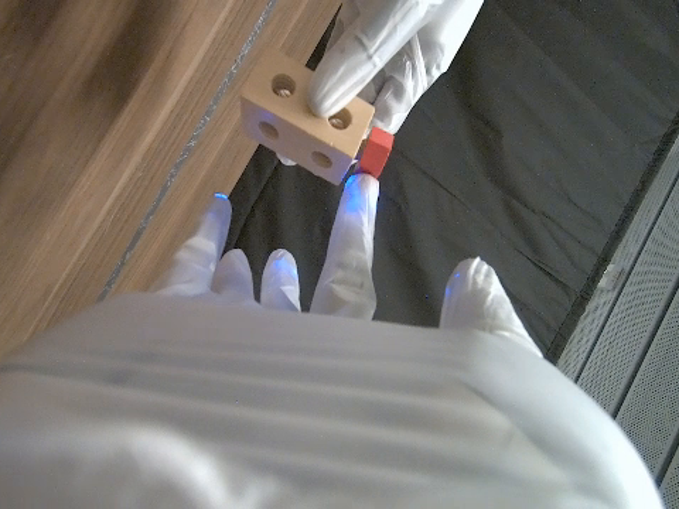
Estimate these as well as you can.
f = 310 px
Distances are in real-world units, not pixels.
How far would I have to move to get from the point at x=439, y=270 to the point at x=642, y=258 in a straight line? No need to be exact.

It's about 54 in.

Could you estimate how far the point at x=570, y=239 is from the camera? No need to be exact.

Maybe 31 in.

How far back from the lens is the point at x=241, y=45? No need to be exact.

Roughly 15 in from the viewpoint.

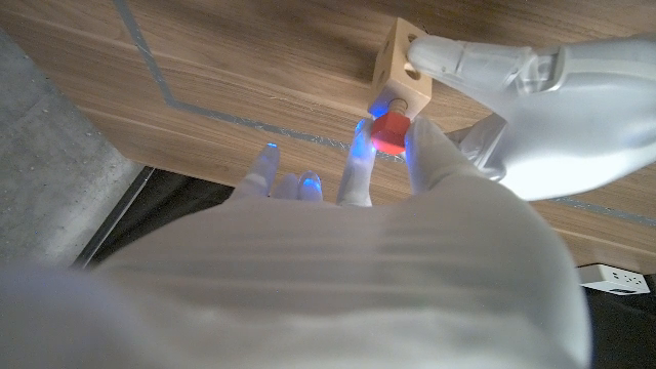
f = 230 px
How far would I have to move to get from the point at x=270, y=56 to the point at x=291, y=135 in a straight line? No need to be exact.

It's about 5 in.

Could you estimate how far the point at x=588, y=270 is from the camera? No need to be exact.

Maybe 26 in.

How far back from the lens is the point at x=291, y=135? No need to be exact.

Roughly 17 in from the viewpoint.

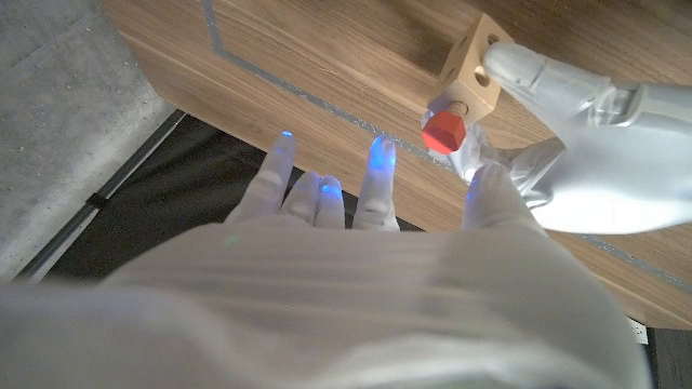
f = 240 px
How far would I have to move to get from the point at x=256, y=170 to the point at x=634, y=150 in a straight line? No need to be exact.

It's about 25 in.

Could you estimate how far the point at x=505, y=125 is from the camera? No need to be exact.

Maybe 13 in.

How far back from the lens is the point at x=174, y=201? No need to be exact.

Roughly 22 in from the viewpoint.

